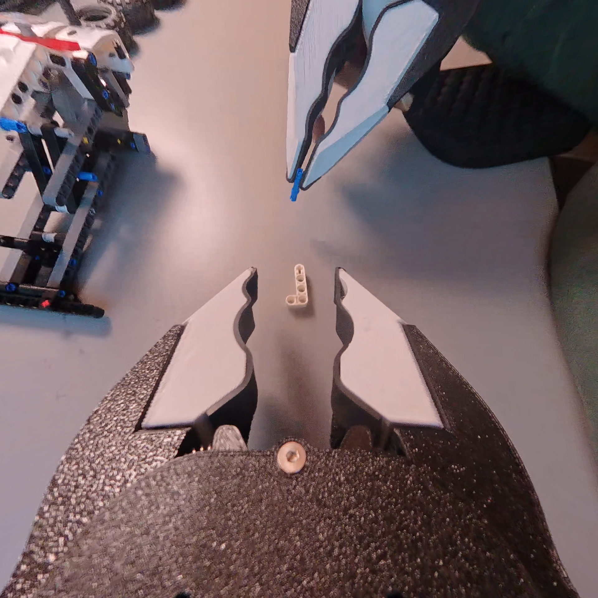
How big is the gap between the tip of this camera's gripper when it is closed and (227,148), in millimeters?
161

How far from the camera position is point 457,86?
25.1 cm

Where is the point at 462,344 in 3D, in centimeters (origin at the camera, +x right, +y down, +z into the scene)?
(11.4, 3.2, 17.5)

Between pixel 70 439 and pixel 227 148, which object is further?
pixel 227 148

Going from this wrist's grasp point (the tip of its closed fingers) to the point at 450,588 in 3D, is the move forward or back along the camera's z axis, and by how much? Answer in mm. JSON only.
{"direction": "back", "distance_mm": 115}

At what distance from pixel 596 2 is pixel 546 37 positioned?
0.026 metres

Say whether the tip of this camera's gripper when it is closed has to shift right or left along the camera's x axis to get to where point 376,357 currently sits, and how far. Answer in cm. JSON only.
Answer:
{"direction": "right", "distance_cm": 2.5}

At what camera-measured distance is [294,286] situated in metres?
0.184

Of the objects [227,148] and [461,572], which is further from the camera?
[227,148]

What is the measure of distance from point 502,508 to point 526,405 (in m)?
0.159

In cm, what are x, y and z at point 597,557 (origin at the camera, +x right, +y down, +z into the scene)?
(16.0, 13.8, 13.4)

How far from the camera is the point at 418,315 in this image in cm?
18.1

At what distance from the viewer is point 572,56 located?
193mm

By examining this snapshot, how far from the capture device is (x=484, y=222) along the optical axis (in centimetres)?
21.6

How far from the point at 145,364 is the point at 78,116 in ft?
0.697

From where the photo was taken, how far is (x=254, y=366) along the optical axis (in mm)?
164

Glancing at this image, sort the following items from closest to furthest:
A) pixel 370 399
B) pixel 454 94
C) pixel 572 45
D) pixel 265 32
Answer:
pixel 370 399 < pixel 572 45 < pixel 454 94 < pixel 265 32

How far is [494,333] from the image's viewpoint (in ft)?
0.586

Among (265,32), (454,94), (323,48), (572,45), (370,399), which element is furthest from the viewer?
(265,32)

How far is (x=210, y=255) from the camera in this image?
18.9cm

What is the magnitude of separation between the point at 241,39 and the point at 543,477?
48.9 cm

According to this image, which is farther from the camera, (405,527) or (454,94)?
(454,94)

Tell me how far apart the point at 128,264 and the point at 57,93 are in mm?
124

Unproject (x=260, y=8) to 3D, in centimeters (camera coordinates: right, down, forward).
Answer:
(-5.0, -37.7, 32.6)

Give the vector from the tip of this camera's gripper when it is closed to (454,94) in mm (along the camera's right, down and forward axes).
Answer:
(153, -186, 93)

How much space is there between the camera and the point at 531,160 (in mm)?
248

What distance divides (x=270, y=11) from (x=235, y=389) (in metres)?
0.474
